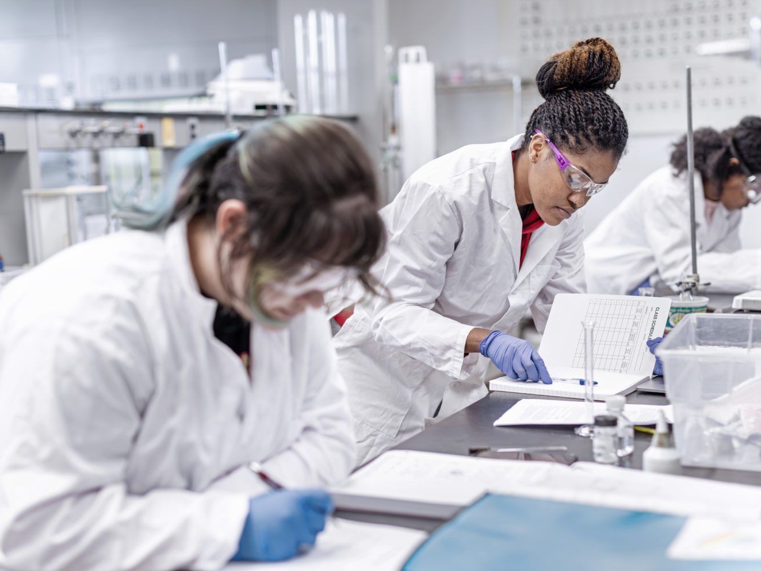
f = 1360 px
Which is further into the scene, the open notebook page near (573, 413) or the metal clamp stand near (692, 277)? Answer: metal clamp stand
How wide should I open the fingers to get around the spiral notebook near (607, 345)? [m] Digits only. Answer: 0.20
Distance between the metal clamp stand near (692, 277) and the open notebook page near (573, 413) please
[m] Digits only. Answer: 0.72
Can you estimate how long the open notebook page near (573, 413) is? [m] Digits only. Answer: 0.29
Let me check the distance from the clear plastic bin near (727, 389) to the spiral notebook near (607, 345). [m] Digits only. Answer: 0.54
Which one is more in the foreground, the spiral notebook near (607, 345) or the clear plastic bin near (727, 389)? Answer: clear plastic bin
